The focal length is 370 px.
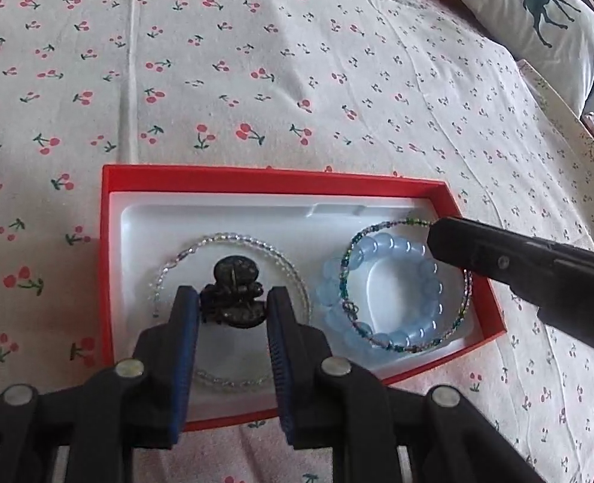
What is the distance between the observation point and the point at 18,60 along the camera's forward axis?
0.576 ft

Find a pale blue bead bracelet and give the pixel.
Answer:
[426, 284]

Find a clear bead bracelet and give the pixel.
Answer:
(295, 273)

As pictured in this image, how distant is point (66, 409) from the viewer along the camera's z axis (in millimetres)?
63

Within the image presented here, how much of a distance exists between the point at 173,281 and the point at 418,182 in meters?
0.133

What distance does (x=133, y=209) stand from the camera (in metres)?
0.128

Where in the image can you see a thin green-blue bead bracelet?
[372,231]

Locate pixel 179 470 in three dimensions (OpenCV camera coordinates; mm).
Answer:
(-42, 94, 123)

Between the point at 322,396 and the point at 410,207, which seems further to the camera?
the point at 410,207

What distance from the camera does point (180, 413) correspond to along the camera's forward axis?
0.071 m

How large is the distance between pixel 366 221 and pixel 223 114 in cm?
11.2

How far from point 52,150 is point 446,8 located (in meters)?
0.815

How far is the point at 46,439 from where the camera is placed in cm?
5.7

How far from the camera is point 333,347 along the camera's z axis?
0.142 metres

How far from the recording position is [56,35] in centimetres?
19.3

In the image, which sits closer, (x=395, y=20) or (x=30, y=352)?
(x=30, y=352)

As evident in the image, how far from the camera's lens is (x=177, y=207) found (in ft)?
0.451

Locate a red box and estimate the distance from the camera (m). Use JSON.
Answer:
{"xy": [112, 261], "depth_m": 0.113}

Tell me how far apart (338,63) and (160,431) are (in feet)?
1.062

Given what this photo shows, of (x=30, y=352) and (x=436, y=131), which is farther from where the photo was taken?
(x=436, y=131)

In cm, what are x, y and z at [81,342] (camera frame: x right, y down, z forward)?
(-8.7, 4.4, 13.0)
